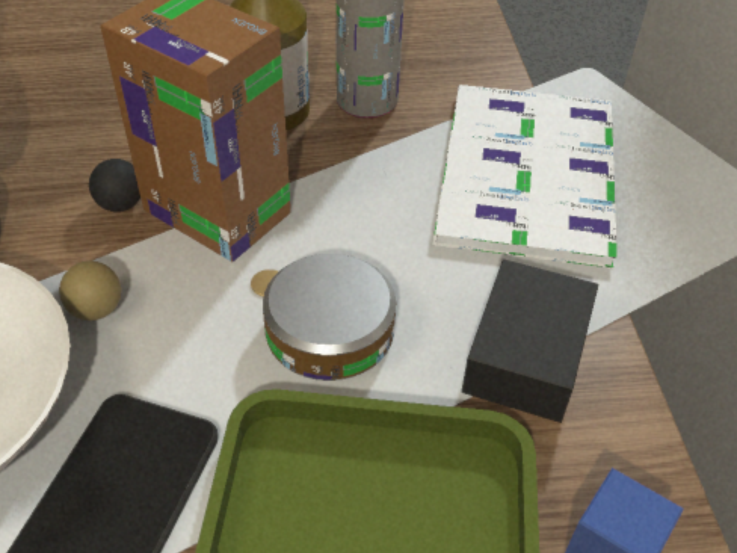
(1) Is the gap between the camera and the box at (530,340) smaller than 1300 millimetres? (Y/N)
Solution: Y.
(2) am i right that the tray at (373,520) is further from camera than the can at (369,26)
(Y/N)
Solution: N.
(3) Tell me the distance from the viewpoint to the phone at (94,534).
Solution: That's 451 millimetres.
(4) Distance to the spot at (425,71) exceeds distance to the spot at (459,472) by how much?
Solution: Roughly 281 millimetres farther from the camera.
